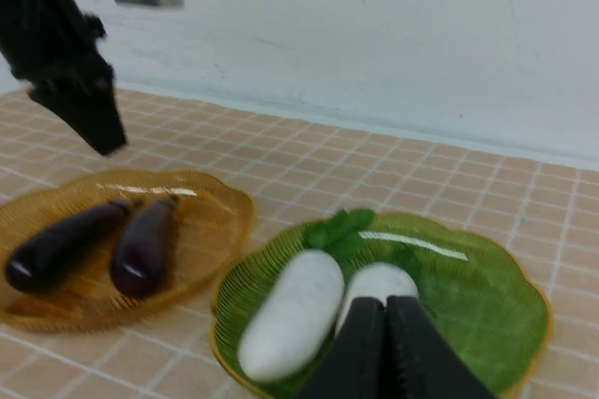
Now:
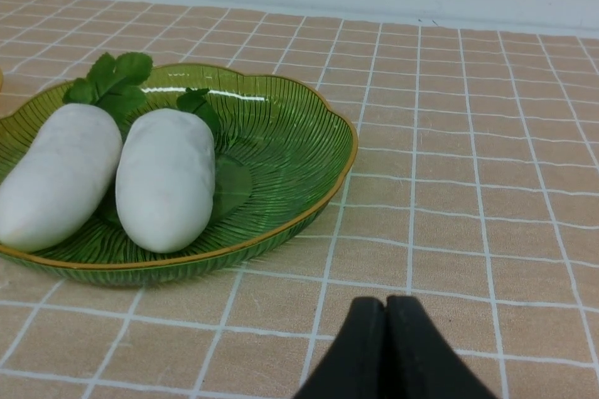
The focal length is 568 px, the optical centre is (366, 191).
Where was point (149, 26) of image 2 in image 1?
[365, 157]
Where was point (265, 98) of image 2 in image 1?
[465, 255]
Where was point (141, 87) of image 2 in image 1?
[361, 233]
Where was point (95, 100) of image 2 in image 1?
[325, 244]
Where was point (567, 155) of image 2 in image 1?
out of view
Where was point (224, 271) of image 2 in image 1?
out of view
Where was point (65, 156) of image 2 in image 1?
[304, 305]
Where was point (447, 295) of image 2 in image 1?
out of view
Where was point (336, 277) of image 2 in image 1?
out of view
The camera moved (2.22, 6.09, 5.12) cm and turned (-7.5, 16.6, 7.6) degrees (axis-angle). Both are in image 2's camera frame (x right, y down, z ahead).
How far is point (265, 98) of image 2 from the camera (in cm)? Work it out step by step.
Same point in image 1: (465, 255)
Lens distortion: small
Without the rotation = (465, 255) rotated by (7.5, -16.6, -7.6) degrees = (302, 177)
Shift in y = 177 − 98 = 79 px
Pixels from centre = 177 − 191 = -14 px
Depth = (focal length × move down − pixels from centre × move ahead) ÷ shift = (568 × 6.09 − (-14) × 5.12) ÷ 79 = (3459.12 − (-71.68)) ÷ 79 = 3530.8 ÷ 79 = 44.7 cm
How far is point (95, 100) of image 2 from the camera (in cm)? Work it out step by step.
Same point in image 1: (325, 244)
Lens distortion: small
Without the rotation = (325, 244) rotated by (7.5, -16.6, -7.6) degrees = (155, 187)
Shift in y = 187 − 100 = 87 px
Pixels from centre = 187 − 191 = -4 px
Depth = (focal length × move down − pixels from centre × move ahead) ÷ shift = (568 × 6.09 − (-4) × 5.12) ÷ 87 = (3459.12 − (-20.48)) ÷ 87 = 3479.6 ÷ 87 = 40.0 cm
